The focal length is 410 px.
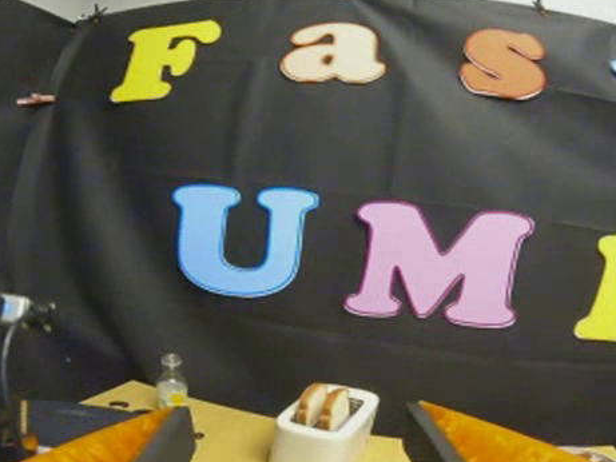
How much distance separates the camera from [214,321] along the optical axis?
0.929m

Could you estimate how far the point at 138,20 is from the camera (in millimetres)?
925

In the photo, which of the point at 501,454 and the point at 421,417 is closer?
the point at 501,454

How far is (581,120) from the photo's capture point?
68.6 centimetres

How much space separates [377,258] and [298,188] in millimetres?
232

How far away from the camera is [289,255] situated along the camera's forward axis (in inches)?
34.13

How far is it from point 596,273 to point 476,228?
304 millimetres

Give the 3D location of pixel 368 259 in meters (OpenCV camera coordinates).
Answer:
(0.122, 0.065, 0.820)

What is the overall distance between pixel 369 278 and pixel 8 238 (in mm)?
923

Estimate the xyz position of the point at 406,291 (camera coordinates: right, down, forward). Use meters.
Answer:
(0.202, 0.137, 0.800)

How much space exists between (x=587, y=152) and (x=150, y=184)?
101.9 cm

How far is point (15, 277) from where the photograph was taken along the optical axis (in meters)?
0.853

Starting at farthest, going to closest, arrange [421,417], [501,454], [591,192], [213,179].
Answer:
[213,179] → [591,192] → [421,417] → [501,454]

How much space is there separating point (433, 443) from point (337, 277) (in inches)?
28.98

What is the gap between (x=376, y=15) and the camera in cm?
78.9

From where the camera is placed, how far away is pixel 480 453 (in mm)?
93

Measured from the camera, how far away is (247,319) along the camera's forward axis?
90.3cm

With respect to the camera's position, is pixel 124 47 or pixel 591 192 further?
pixel 124 47

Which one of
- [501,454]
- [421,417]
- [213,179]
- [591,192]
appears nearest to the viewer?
[501,454]

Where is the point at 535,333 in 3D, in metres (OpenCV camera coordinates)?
(0.482, 0.229, 0.723)

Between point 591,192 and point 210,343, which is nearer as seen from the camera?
point 591,192

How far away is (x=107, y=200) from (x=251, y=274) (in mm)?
435

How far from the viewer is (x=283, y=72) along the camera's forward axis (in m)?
0.856
